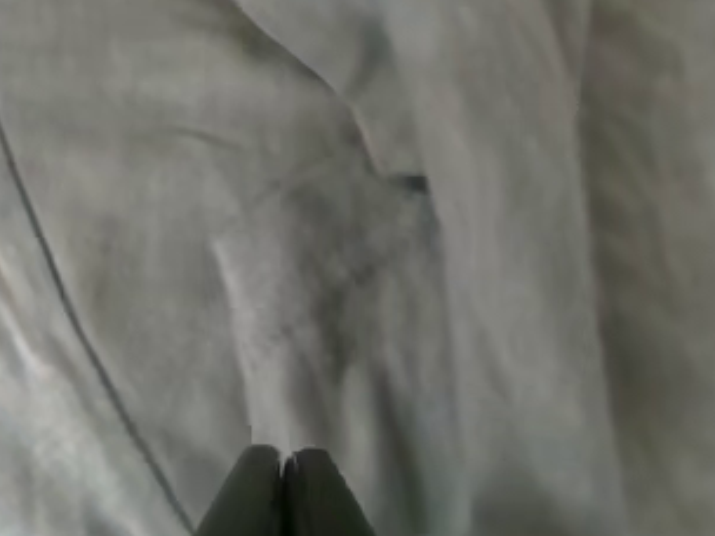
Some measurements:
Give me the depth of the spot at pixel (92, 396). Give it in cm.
13.3 centimetres.
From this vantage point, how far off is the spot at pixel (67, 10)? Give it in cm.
15.0 centimetres.
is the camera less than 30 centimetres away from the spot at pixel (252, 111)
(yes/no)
Yes.
